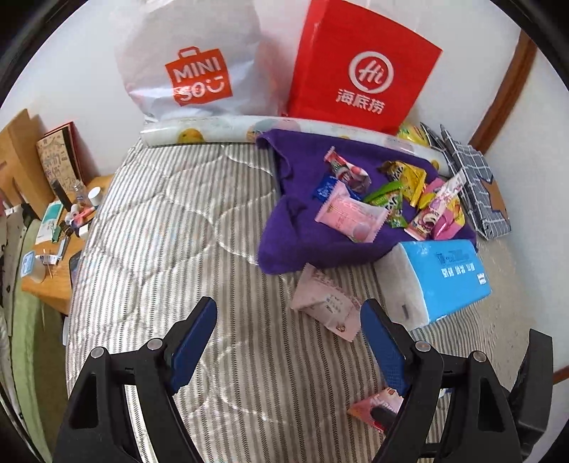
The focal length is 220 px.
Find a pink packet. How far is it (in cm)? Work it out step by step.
Pixel: (360, 220)
Endpoints: (326, 200), (378, 231)
Size in the image = √((378 − 326)² + (231 − 200)²) = 61 px
Actual size ≈ 6.9 cm
Distance from the camera = focal length × actual size / size in the image = 220 × 6.9 / 61 = 24.9 cm
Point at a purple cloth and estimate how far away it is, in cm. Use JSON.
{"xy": [293, 240], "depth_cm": 19.5}
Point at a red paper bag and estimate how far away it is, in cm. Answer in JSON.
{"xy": [362, 69], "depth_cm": 27.1}
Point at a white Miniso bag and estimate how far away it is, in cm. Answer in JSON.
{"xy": [222, 61], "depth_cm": 21.3}
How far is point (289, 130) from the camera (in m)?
0.302
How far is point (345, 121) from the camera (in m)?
0.365
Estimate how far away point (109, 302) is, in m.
0.160
